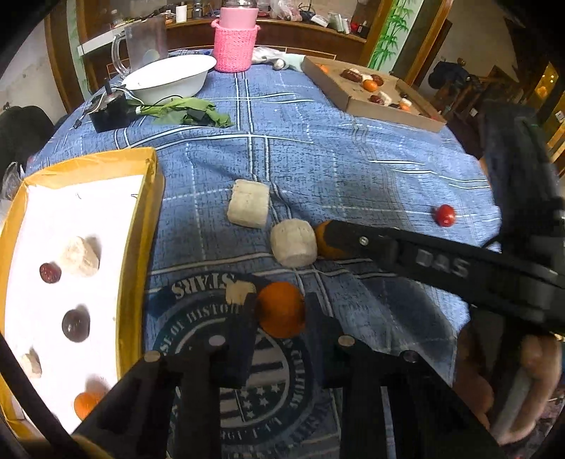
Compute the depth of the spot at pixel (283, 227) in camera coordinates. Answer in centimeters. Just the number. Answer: 15.6
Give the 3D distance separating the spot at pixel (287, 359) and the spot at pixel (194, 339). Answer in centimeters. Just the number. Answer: 6.8
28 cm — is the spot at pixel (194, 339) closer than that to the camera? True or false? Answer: True
